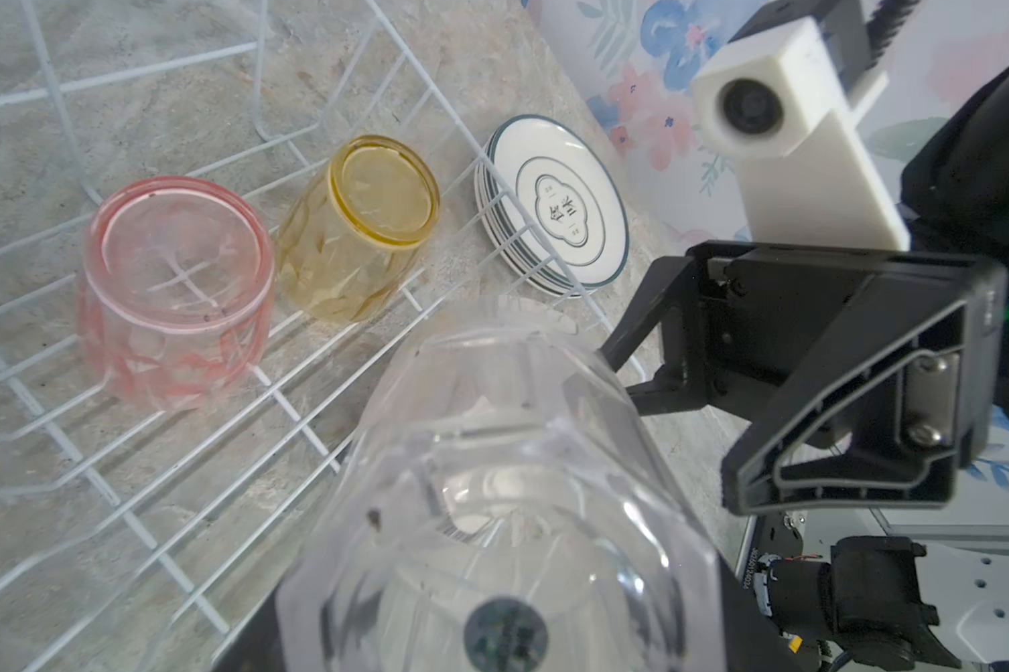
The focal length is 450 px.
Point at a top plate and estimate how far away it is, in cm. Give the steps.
Position in the image: (563, 185)
Endpoints: (513, 117), (623, 268)
Size in the image = sqrt((623 - 513)^2 + (268 - 117)^2) = 187 px
Actual size ≈ 18.1 cm
Depth = focal length * actual size / size in the image = 450 * 18.1 / 187 = 43.6 cm
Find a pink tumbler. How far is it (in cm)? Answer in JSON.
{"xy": [175, 280], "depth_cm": 17.4}
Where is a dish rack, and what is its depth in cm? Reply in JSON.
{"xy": [77, 537], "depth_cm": 21.4}
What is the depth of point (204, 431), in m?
0.255
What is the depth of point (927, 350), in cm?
12.7
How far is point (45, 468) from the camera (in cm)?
21.6
